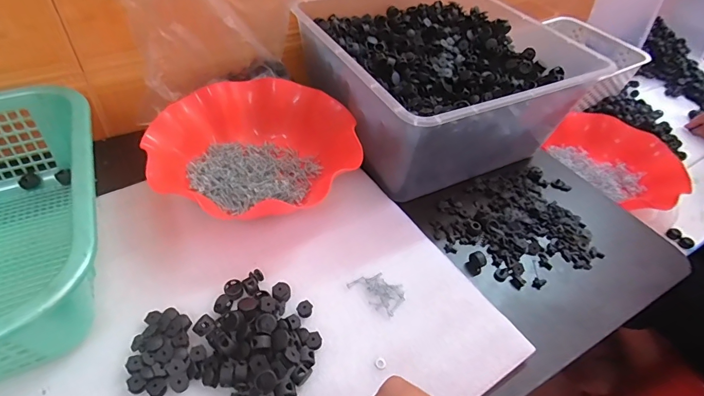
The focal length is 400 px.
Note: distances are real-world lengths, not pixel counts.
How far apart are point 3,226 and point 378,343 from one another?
39.5cm

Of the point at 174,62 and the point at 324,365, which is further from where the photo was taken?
the point at 174,62

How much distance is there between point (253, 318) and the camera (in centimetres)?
33.8

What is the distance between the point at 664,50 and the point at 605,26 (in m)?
0.227

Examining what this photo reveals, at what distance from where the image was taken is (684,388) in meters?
0.778

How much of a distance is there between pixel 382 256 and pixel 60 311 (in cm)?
27.8

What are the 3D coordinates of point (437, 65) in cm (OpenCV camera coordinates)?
(11.3, -17.7, 52.8)

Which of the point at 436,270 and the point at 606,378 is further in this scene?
the point at 606,378

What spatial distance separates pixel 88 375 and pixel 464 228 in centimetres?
38.4

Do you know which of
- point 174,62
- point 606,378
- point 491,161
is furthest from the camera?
point 606,378

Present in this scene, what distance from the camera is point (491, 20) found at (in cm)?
58.6

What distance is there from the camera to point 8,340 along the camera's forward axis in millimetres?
254

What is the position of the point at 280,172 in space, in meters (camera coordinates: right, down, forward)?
(-0.087, -0.031, 0.472)

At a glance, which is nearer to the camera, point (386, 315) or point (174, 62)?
point (386, 315)

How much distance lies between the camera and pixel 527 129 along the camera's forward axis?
49.7cm

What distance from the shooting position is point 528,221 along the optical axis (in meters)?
0.475

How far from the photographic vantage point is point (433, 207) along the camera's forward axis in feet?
1.569

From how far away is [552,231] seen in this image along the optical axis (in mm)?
471

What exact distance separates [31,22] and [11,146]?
0.133 m

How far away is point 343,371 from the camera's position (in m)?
0.333

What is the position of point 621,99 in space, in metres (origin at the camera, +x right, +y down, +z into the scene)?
(0.547, -0.201, 0.823)

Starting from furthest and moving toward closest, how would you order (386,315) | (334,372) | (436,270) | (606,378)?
(606,378)
(436,270)
(386,315)
(334,372)

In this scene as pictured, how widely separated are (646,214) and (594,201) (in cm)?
17.5
